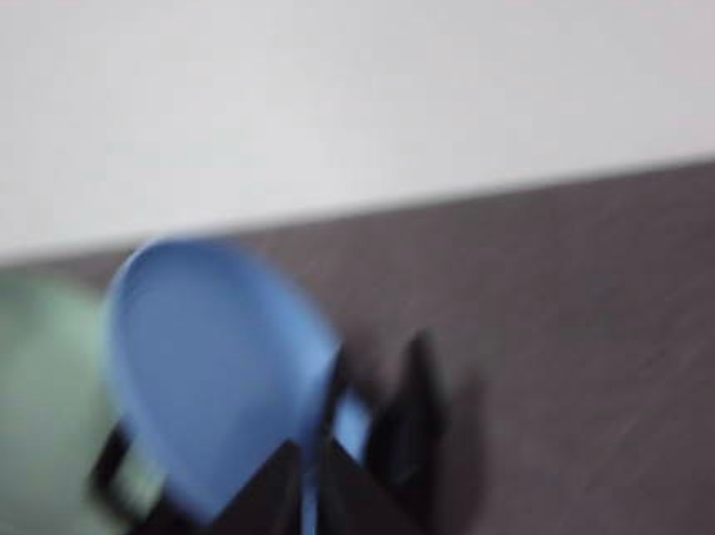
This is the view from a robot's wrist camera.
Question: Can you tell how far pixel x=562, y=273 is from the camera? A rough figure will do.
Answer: 0.63 meters from the camera.

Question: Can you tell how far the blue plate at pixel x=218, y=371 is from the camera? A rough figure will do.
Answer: 0.43 meters from the camera.

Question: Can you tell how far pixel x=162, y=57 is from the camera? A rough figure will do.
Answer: 0.76 meters from the camera.

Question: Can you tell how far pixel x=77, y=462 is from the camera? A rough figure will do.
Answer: 0.47 meters from the camera.

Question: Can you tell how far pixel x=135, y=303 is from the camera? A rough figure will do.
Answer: 0.40 meters from the camera.

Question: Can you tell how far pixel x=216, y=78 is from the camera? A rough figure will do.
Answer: 0.77 meters from the camera.

